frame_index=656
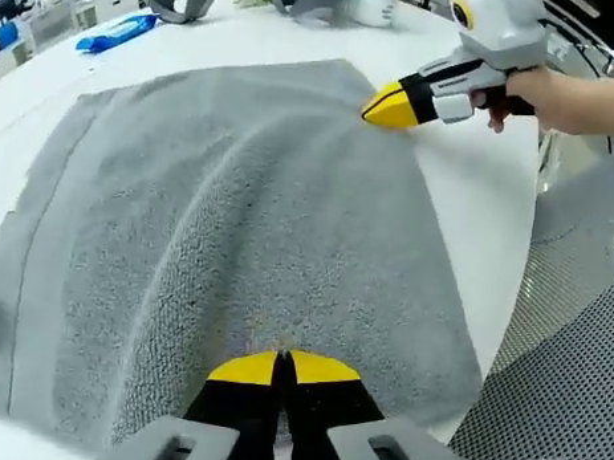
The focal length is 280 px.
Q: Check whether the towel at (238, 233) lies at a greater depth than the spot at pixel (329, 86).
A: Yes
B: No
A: B
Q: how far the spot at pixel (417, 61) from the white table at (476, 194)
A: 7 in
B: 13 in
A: B
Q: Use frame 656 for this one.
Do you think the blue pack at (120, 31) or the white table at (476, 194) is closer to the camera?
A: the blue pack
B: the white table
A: B
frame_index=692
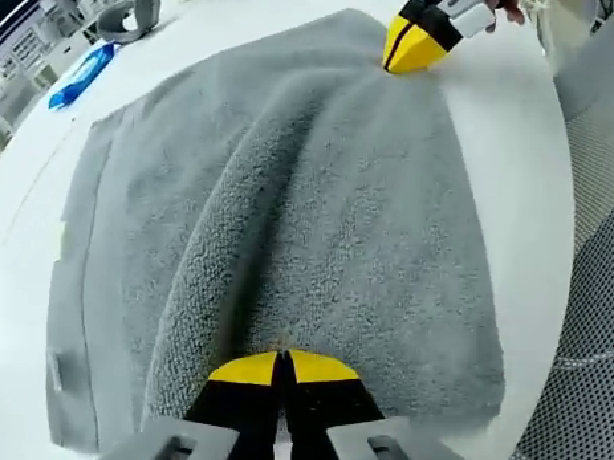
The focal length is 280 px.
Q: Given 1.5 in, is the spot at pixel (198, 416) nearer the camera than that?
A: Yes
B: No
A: B
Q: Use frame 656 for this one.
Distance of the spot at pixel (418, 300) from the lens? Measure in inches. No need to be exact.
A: 6 in.
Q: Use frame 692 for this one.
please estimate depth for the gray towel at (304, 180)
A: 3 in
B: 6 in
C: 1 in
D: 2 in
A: B
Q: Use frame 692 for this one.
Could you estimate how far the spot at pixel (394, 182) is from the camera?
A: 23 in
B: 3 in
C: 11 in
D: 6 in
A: D
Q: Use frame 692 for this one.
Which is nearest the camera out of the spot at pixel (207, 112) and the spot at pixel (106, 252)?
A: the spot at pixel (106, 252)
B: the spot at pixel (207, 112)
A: A
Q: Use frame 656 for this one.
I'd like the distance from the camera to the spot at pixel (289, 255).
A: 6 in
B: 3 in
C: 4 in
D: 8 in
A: A
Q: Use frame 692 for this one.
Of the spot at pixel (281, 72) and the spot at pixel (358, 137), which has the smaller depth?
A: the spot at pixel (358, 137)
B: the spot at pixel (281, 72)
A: A
